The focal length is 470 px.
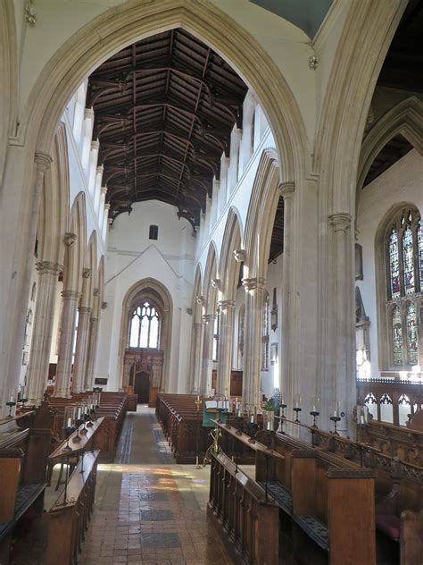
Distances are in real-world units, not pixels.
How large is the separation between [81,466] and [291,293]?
402 centimetres

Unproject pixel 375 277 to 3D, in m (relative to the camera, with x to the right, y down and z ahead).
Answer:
(4.77, -0.14, 13.61)

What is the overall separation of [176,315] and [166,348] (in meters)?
1.73

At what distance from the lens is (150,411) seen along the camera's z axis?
18641 millimetres

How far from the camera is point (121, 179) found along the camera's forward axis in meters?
19.3

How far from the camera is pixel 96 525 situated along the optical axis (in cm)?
423

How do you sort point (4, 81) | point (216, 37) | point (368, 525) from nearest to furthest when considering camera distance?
1. point (368, 525)
2. point (4, 81)
3. point (216, 37)

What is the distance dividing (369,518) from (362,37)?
20.7 ft

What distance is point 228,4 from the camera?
25.2ft

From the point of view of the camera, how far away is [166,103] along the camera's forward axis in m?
14.0

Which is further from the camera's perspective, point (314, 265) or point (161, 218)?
point (161, 218)

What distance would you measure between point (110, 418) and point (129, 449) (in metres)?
1.24

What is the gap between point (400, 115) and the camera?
30.9 feet

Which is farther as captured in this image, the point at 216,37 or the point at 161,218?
the point at 161,218

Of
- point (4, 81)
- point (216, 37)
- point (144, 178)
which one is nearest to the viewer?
point (4, 81)

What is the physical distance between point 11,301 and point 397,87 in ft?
26.2

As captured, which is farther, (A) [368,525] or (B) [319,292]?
(B) [319,292]

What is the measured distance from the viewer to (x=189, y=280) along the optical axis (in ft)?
72.9

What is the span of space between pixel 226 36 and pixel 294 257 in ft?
12.6

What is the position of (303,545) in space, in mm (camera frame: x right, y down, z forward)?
(731, 2080, 3695)

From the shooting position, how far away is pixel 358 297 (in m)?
14.1

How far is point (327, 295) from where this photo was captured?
6738mm

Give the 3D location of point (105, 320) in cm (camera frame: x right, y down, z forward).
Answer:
(-474, 170, 2094)
